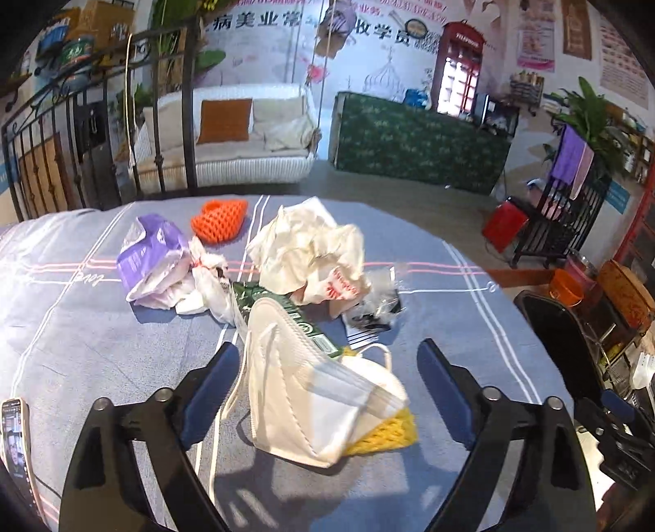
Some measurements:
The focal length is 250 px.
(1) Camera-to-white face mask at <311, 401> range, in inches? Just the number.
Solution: 4.4
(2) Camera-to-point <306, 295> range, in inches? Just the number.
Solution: 7.8
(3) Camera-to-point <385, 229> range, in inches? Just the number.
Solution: 15.8
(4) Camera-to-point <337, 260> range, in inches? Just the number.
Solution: 8.3
